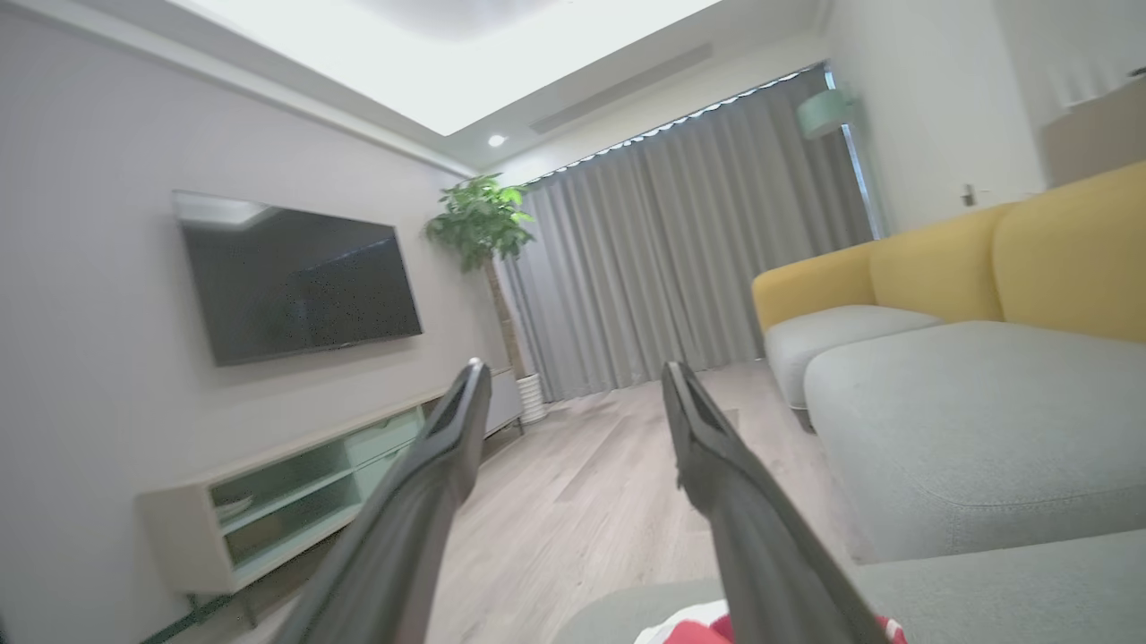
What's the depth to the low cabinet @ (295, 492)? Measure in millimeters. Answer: 1656 mm
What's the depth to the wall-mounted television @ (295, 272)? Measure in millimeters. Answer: 2071 mm
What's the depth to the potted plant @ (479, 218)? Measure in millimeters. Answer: 3182 mm
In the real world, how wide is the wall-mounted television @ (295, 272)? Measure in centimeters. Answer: 72.5 cm
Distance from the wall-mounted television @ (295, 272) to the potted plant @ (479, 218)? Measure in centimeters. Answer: 140.4 cm
